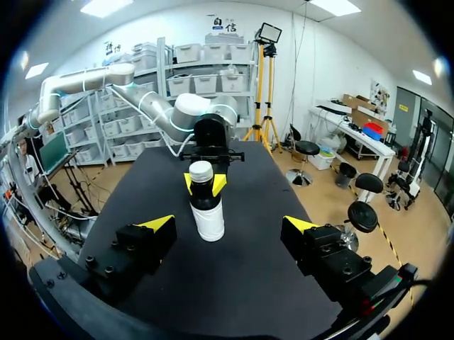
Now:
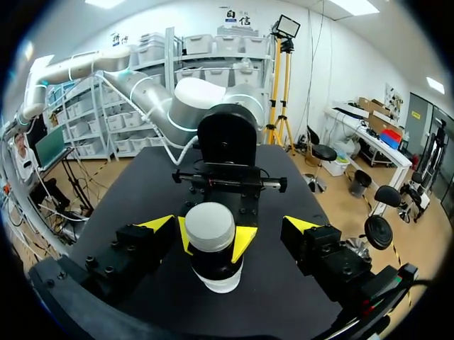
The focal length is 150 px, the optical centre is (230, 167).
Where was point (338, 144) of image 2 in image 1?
[323, 140]
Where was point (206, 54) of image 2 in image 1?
[195, 62]
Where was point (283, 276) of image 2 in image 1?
[257, 229]
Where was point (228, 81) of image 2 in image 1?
[216, 87]
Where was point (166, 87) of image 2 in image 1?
[159, 94]
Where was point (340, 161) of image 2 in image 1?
[325, 155]
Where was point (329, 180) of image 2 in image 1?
[315, 173]
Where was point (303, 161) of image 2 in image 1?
[290, 157]
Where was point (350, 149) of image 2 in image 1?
[335, 144]
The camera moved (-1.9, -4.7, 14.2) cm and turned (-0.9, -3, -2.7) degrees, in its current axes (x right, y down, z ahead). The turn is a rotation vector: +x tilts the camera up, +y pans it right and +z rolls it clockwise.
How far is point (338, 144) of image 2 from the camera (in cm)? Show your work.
Match in image 1: (323, 140)
Lens distortion: too large to triangulate
Depth ≈ 209.7 cm
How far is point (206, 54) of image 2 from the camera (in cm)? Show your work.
Match in image 1: (195, 62)
Lens distortion: too large to triangulate
Depth ≈ 129.5 cm
